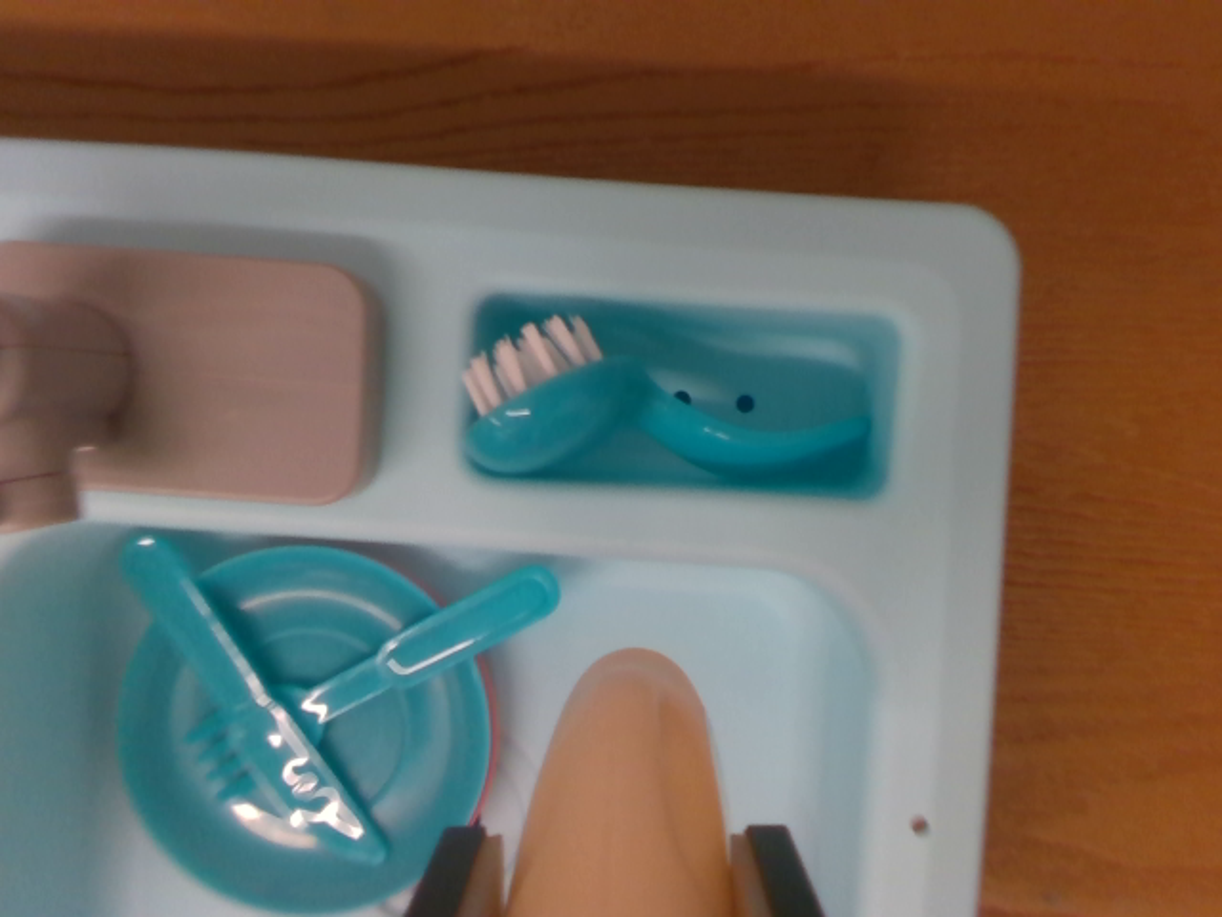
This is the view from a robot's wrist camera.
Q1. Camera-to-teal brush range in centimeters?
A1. It's 23.4 cm away.

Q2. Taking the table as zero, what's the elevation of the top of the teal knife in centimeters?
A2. Its top is 5.8 cm up.

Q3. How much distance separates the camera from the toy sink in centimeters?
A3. Estimated at 28.6 cm.

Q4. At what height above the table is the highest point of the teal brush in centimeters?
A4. Its top is 11.8 cm up.

